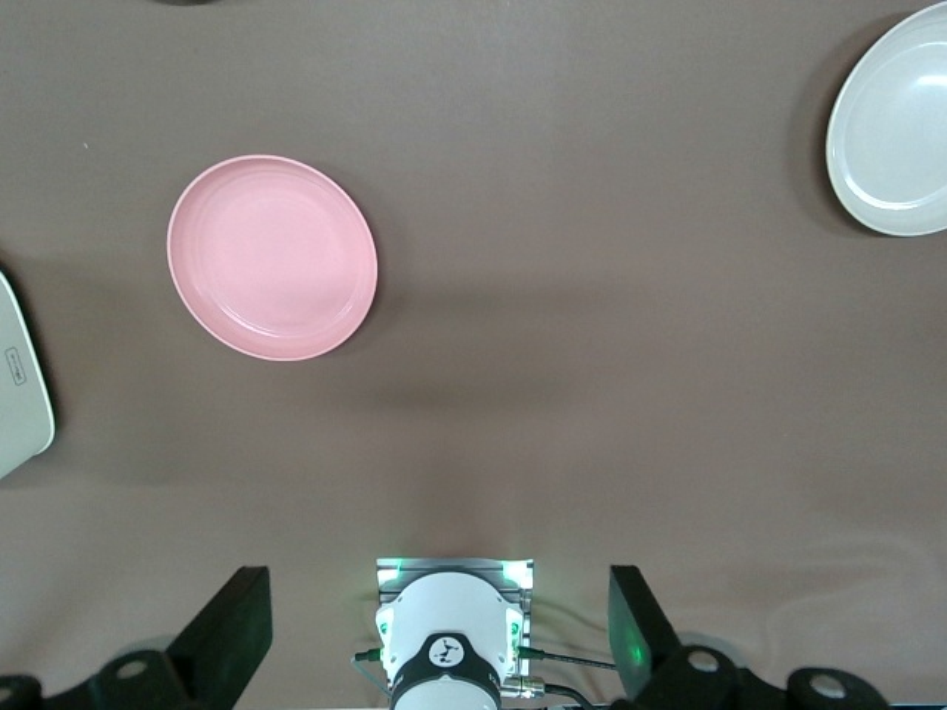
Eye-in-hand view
Q: How far back from the lens is the pink plate at pixel (x=271, y=247)? Report lengths in inches. A rough figure will do. Reply in plain English.
A: The distance from the camera to the pink plate at pixel (x=271, y=247) is 22 inches.
Q: Any idea how wide the pink plate at pixel (x=271, y=247) is? Report lengths in inches. A rough figure will do. Reply in plain English.
A: The real-world width of the pink plate at pixel (x=271, y=247) is close to 8 inches.
